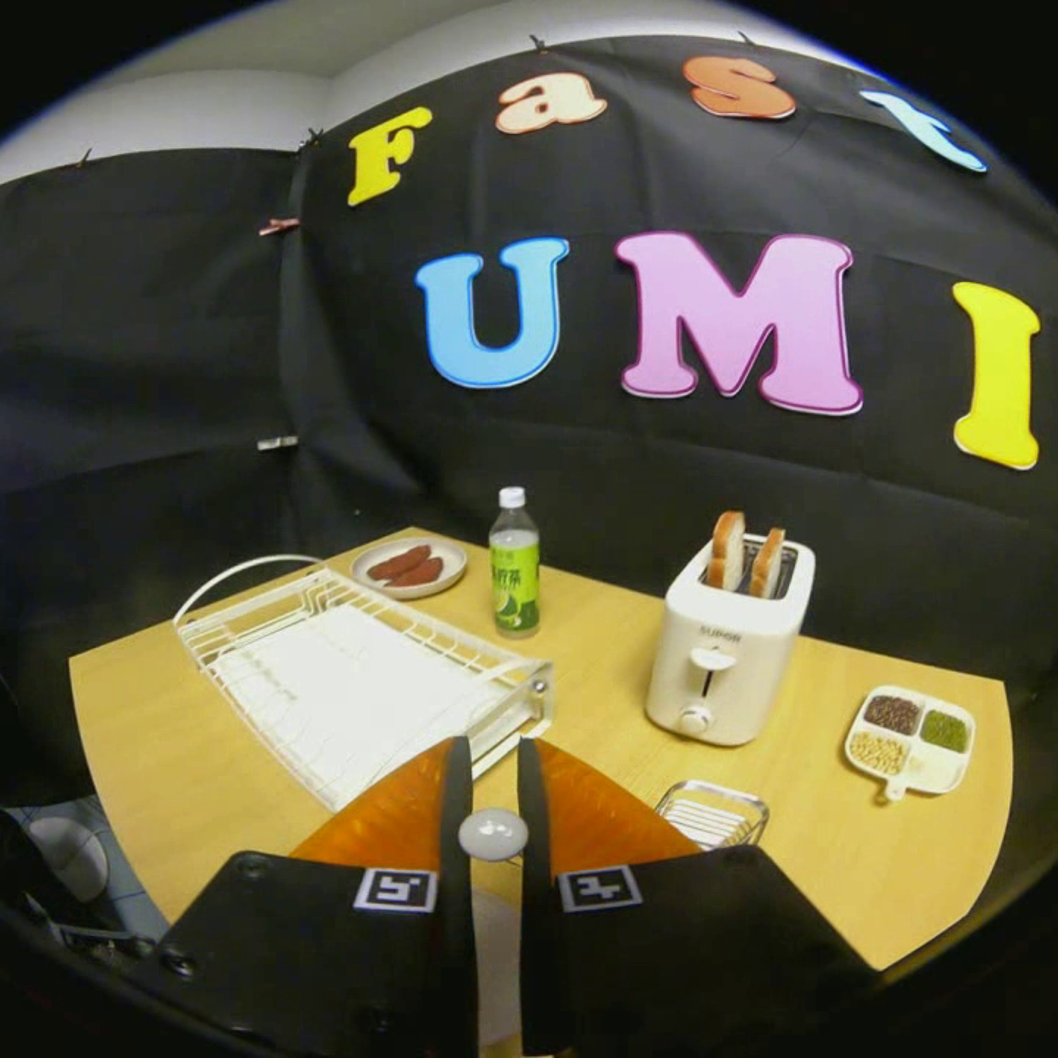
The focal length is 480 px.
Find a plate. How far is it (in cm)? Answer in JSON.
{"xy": [393, 548], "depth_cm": 83.0}
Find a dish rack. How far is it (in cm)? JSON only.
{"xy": [353, 681], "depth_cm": 50.8}
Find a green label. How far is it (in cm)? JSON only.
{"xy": [517, 560], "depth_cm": 54.5}
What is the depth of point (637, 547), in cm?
72.0
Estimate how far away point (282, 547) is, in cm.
111.7
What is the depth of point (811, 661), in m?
0.49
